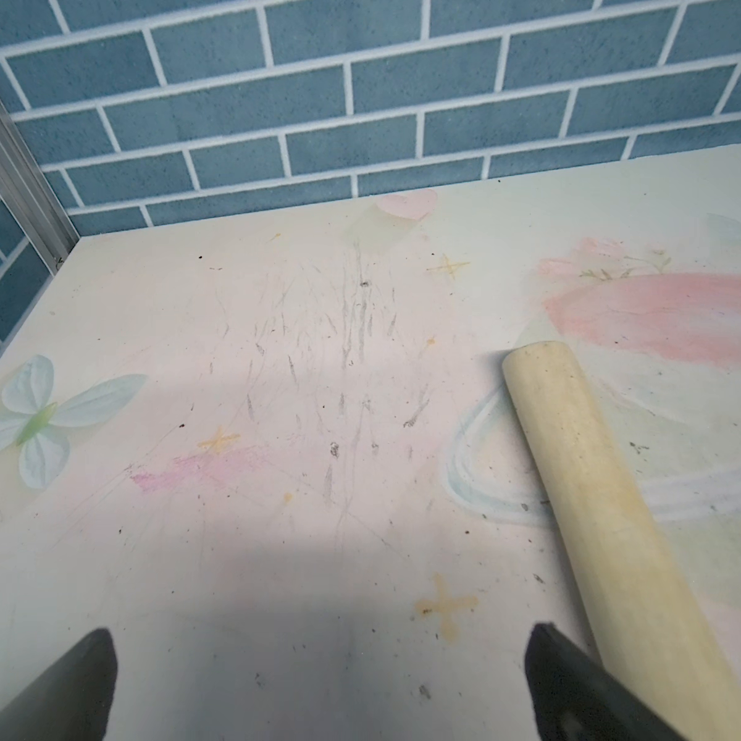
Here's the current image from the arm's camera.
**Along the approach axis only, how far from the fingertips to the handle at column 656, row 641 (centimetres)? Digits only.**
2.3

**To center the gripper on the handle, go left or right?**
right

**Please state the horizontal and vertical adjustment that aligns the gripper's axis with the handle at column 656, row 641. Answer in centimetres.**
right: 10.9 and down: 3.8

